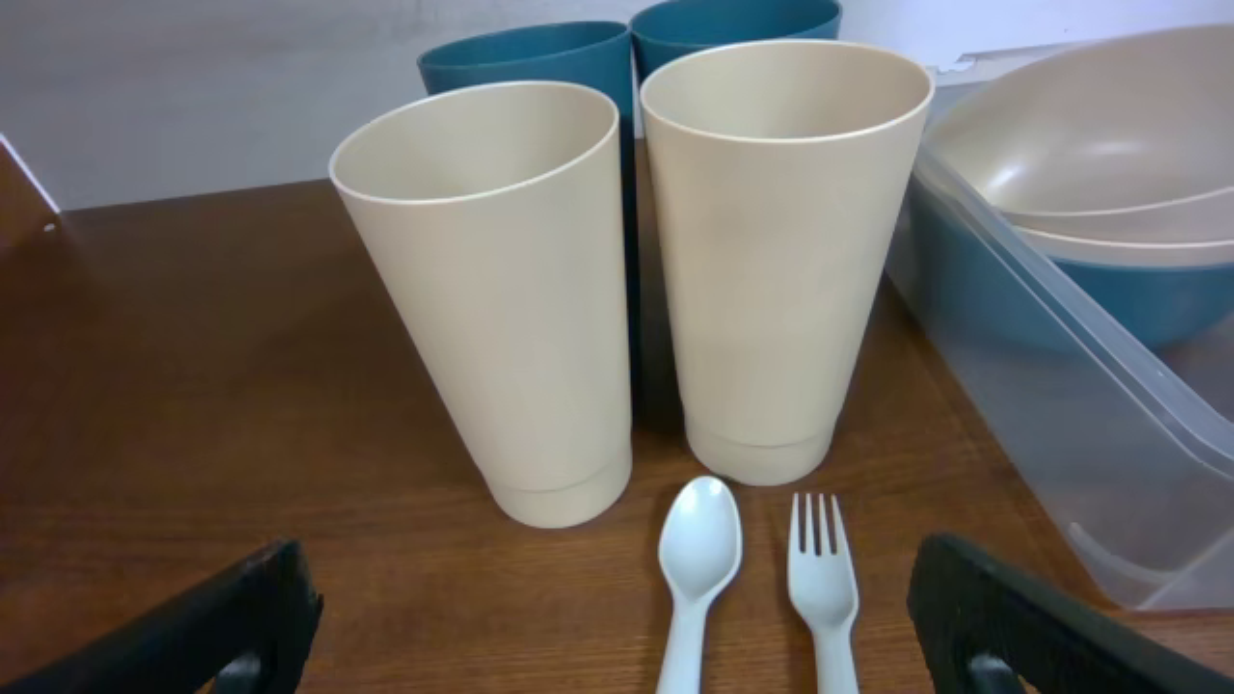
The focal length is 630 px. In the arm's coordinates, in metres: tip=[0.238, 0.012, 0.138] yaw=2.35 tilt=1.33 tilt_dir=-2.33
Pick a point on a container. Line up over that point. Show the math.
Container: pixel (1107, 413)
Spot straight below the gripper: below the picture
Error right in the picture ~ 0.154 m
Error up in the picture ~ 0.094 m
Picture right, in the arm's axes = (cos(yaw), sin(yaw)) = (cos(2.35), sin(2.35)) = (-0.703, 0.711)
Picture up, in the arm's axes = (-sin(yaw), cos(yaw)) = (-0.711, -0.703)
Move = error right * picture right + error up * picture up = 0.154 * (-0.703, 0.711) + 0.094 * (-0.711, -0.703) = (-0.175, 0.043) m
Target = tip + move = (0.238, 0.012) + (-0.175, 0.043) = (0.063, 0.055) m
Distance to move = sqrt((-0.175)**2 + 0.043**2) = 0.180 m
Already lined up (within 0.02 m)? 0.180 >= 0.02, so no
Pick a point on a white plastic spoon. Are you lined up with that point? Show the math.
White plastic spoon: pixel (700, 538)
Spot straight below the gripper: below the picture
Error right in the picture ~ 0.018 m
Error up in the picture ~ 0.096 m
Picture right, in the arm's axes = (cos(yaw), sin(yaw)) = (cos(2.35), sin(2.35)) = (-0.703, 0.711)
Picture up, in the arm's axes = (-sin(yaw), cos(yaw)) = (-0.711, -0.703)
Move = error right * picture right + error up * picture up = 0.018 * (-0.703, 0.711) + 0.096 * (-0.711, -0.703) = (-0.081, -0.055) m
Target = tip + move = (0.238, 0.012) + (-0.081, -0.055) = (0.157, -0.043) m
Distance to move = sqrt((-0.081)**2 + (-0.055)**2) = 0.098 m
Lined up (within 0.02 m)? 0.098 >= 0.02, so no
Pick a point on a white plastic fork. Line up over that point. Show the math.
White plastic fork: pixel (820, 569)
Spot straight below the gripper: below the picture
Error right in the picture ~ 0.064 m
Error up in the picture ~ 0.082 m
Picture right, in the arm's axes = (cos(yaw), sin(yaw)) = (cos(2.35), sin(2.35)) = (-0.703, 0.711)
Picture up, in the arm's axes = (-sin(yaw), cos(yaw)) = (-0.711, -0.703)
Move = error right * picture right + error up * picture up = 0.064 * (-0.703, 0.711) + 0.082 * (-0.711, -0.703) = (-0.103, -0.012) m
Target = tip + move = (0.238, 0.012) + (-0.103, -0.012) = (0.135, 0.000) m
Distance to move = sqrt((-0.103)**2 + (-0.012)**2) = 0.104 m
Already lined up (within 0.02 m)? 0.104 >= 0.02, so no
